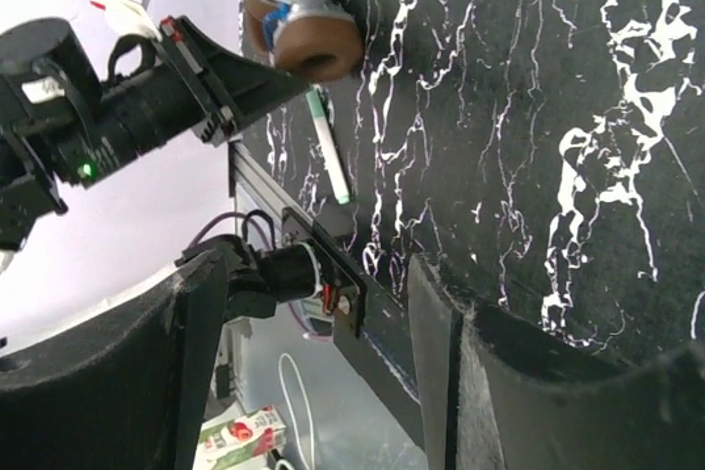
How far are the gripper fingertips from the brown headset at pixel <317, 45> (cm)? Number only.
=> 35.4
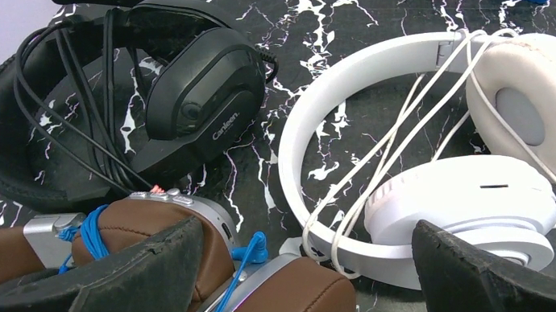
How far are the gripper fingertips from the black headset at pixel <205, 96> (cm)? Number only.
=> 9.3
